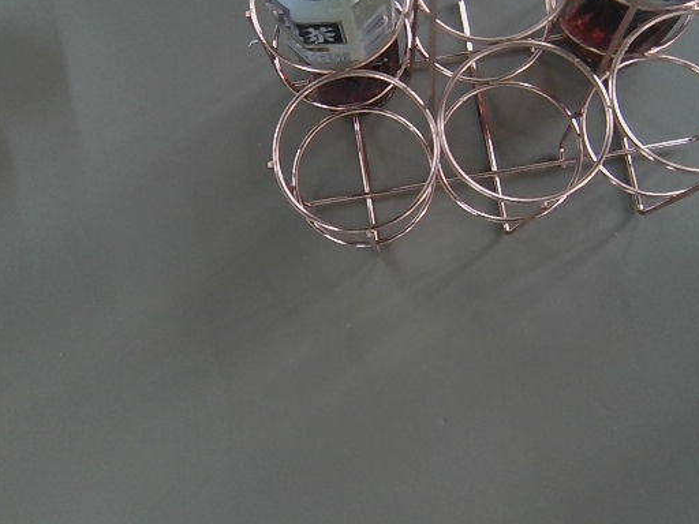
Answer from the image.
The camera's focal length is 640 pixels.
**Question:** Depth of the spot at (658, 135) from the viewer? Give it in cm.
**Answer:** 42.9 cm

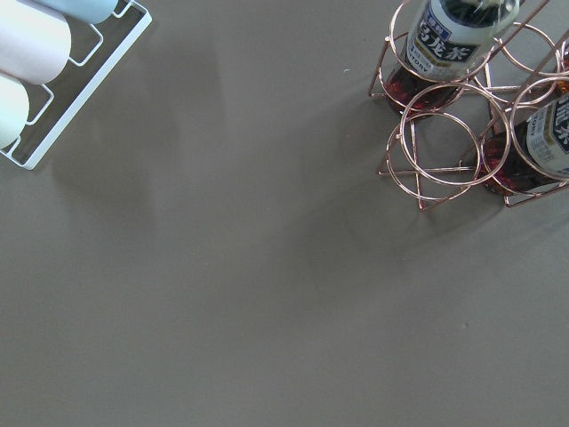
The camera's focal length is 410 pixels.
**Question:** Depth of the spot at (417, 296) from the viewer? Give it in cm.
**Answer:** 41.7 cm

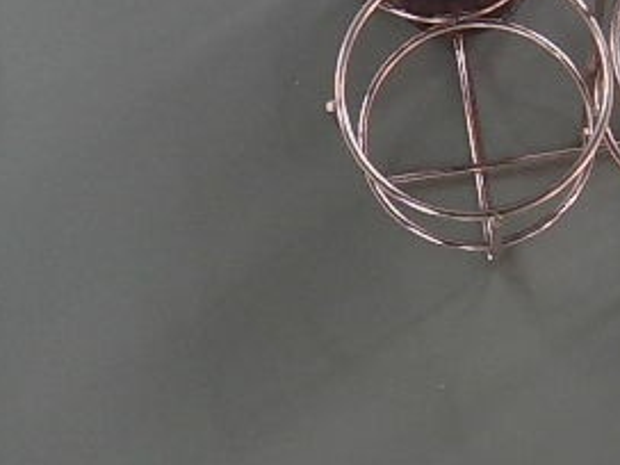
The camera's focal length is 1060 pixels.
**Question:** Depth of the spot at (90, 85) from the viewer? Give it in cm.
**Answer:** 47.7 cm

